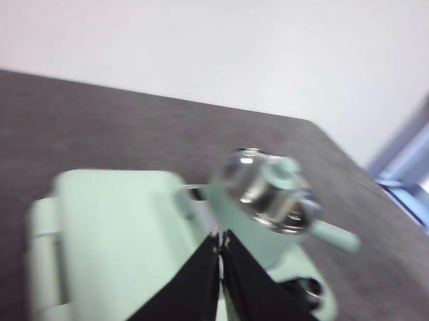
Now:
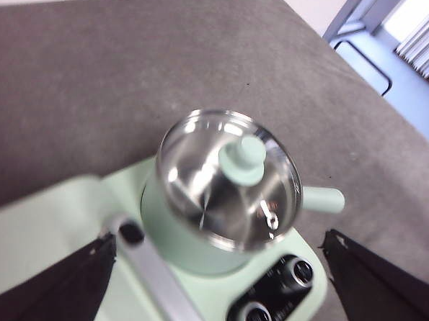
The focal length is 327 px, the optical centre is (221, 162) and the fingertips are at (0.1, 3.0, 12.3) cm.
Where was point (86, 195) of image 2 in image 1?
[166, 179]
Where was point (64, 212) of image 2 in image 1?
[151, 183]
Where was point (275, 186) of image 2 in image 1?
[302, 198]
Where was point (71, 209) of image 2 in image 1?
[156, 183]
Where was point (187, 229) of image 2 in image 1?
[236, 205]
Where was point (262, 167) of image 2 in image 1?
[293, 180]
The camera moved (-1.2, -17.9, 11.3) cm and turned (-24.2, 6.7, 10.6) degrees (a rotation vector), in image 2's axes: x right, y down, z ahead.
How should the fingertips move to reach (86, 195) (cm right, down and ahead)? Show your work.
Same point in image 1: (166, 179)
Lens distortion: small
Corrected for the turn = (166, 179) rotated by (24.2, -6.7, -10.6) degrees = (111, 49)
Parallax in y = 49 - 195 = -146 px
Pixels from centre = 49 - 162 = -113 px
Depth = (focal length × move down - pixels from centre × move ahead) / parallax = (327 × (-17.9) - (-113) × 11.3) / (-146) = (-5853.3 - (-1276.9)) / (-146) = -4576.4 / (-146) = 31.3 cm
Right of the camera = (x - centre x) × depth / focal length = (86 - 221) × 31.3 / 327 = -12.9 cm
Down from the camera = (y - centre y) × depth / focal length = (195 - 162) × 31.3 / 327 = 3.2 cm
From the fingertips = (right, down, depth) - fingertips = (-12.9, 3.2, 31.3) - (0.1, 3.0, 12.3) = (-13.0, 0.2, 19.0) cm
Is that point where the fingertips would close? no
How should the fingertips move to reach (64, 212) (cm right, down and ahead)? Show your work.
Same point in image 1: (151, 183)
Lens distortion: small
Corrected for the turn = (151, 183) rotated by (24.2, -6.7, -10.6) degrees = (96, 57)
Parallax in y = 57 - 212 = -155 px
Pixels from centre = 57 - 162 = -105 px
Depth = (focal length × move down - pixels from centre × move ahead) / parallax = (327 × (-17.9) - (-105) × 11.3) / (-155) = (-5853.3 - (-1186.5)) / (-155) = -4666.8 / (-155) = 30.1 cm
Right of the camera ≈ -14.3 cm
Down from the camera ≈ 4.6 cm
From the fingertips = (right, down, depth) - fingertips = (-14.3, 4.6, 30.1) - (0.1, 3.0, 12.3) = (-14.4, 1.6, 17.8) cm
Is that point where the fingertips would close? no
